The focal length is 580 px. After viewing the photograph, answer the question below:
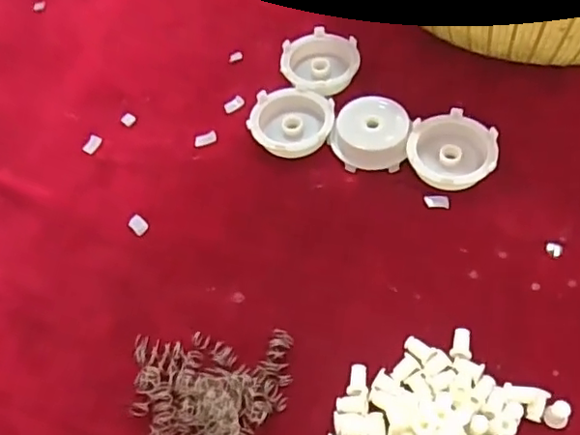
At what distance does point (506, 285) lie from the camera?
0.336 m

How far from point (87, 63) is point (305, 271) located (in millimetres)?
254

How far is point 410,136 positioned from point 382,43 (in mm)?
92

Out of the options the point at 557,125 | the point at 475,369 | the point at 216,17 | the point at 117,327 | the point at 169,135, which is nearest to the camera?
the point at 475,369

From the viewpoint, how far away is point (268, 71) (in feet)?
1.515

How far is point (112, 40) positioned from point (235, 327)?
0.903 feet

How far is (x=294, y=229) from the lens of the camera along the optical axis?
370 mm

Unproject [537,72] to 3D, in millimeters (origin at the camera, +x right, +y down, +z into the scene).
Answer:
(178, -104, 409)

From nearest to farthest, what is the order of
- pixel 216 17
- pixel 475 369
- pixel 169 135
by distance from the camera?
pixel 475 369, pixel 169 135, pixel 216 17

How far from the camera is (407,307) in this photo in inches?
13.05

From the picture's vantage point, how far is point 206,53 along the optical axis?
0.473 m

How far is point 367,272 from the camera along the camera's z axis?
347 mm

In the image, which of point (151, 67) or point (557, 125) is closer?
point (557, 125)

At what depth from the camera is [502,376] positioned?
30.6cm

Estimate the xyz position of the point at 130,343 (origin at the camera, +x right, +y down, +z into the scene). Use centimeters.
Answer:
(-8.9, 7.1, 33.6)

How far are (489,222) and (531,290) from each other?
0.050 m

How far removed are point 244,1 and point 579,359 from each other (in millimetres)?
378

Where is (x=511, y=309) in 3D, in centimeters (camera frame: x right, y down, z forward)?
(12.7, 5.3, 32.7)

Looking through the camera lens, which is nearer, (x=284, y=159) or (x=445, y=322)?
(x=445, y=322)

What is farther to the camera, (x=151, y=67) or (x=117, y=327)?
(x=151, y=67)

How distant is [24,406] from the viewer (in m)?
0.324

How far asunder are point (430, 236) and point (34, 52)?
347mm

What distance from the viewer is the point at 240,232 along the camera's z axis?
0.374 meters
